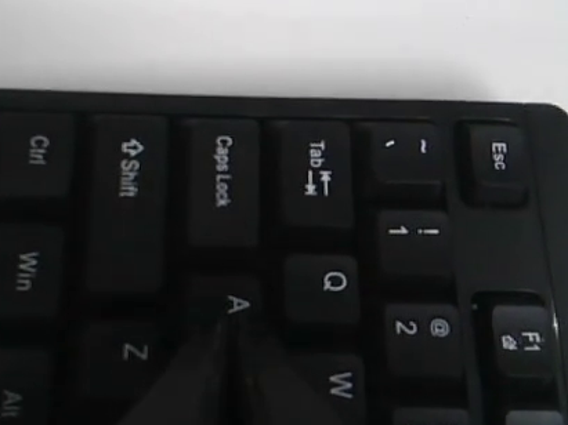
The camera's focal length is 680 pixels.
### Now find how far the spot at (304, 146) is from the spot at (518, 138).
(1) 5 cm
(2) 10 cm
1

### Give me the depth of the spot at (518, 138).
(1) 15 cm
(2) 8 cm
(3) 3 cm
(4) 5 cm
1

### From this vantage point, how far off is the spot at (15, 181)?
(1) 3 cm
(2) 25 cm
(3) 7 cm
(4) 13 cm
4

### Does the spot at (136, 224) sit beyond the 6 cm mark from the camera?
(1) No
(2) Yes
2

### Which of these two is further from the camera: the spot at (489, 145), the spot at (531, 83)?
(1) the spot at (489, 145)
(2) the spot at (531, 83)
2

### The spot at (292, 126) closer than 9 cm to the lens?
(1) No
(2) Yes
1

